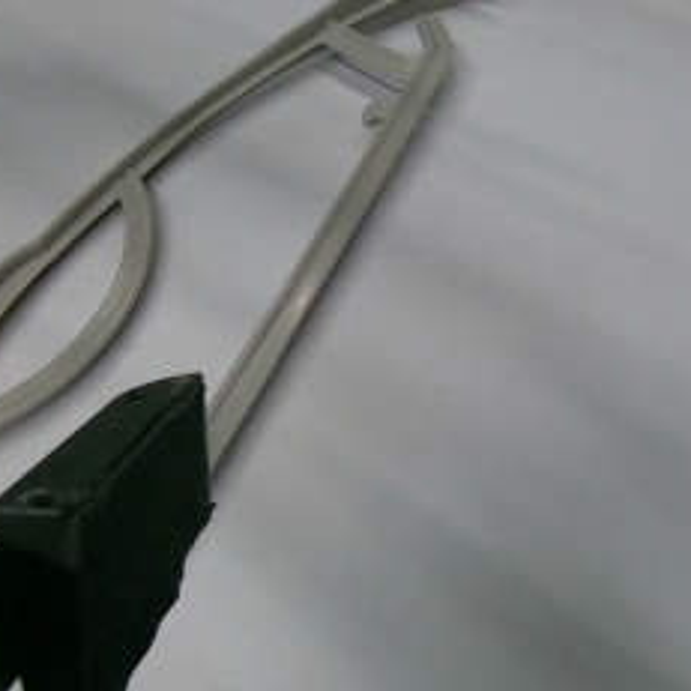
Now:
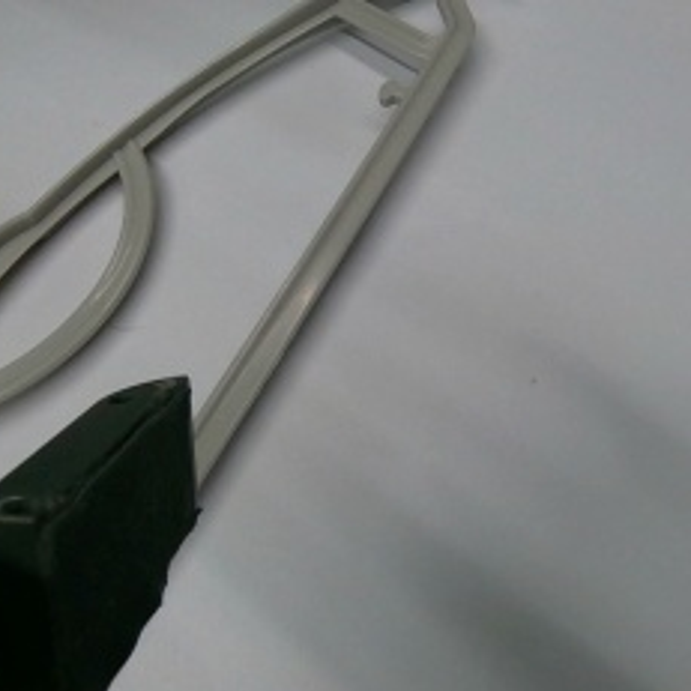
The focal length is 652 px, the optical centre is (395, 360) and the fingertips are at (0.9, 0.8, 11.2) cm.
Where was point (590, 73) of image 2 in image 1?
[566, 85]
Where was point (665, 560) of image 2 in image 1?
[654, 553]
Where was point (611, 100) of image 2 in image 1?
[586, 110]
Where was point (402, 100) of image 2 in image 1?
[385, 120]
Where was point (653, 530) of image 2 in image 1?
[642, 525]
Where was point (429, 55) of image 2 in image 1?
[410, 76]
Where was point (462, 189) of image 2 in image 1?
[445, 202]
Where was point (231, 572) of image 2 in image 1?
[246, 566]
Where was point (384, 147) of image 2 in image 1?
[369, 165]
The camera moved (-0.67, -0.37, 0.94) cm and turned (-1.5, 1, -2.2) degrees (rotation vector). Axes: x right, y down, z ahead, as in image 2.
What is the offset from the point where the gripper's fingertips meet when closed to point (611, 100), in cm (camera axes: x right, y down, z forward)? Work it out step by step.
Match in image 1: (586, 110)
Lens distortion: small
Corrected for the turn = (586, 110) rotated by (1.5, -1, 2.2) degrees = (585, 99)
Shift in x = 585 - 611 = -26 px
Pixels from centre = 585 - 395 = 190 px
Depth = (focal length * move right - pixels from centre * move ahead) / shift = (652 * (-0.67) - 190 * 0.94) / (-26) = (-436.84 - 178.6) / (-26) = -615.44 / (-26) = 23.7 cm
Right of the camera ~ 7.9 cm
Down from the camera ~ -9.6 cm
Offset = (right, down, depth) - fingertips = (7.9, -9.6, 23.7) - (0.9, 0.8, 11.2) = (7.0, -10.4, 12.5) cm
Between the fingers? no
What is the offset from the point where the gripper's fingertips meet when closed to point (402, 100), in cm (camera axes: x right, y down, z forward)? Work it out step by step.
Match in image 1: (385, 120)
Lens distortion: small
Corrected for the turn = (385, 120) rotated by (1.5, -1, 2.2) degrees = (383, 100)
Shift in x = 383 - 402 = -19 px
Pixels from centre = 383 - 395 = -12 px
Depth = (focal length * move right - pixels from centre * move ahead) / shift = (652 * (-0.67) - (-12) * 0.94) / (-19) = (-436.84 - (-11.28)) / (-19) = -425.56 / (-19) = 22.4 cm
Right of the camera = (x - centre x) * depth / focal length = (402 - 395) * 22.4 / 652 = 0.2 cm
Down from the camera = (y - centre y) * depth / focal length = (100 - 360) * 22.4 / 652 = -8.9 cm
Offset = (right, down, depth) - fingertips = (0.2, -8.9, 22.4) - (0.9, 0.8, 11.2) = (-0.7, -9.7, 11.2) cm
Between the fingers? no
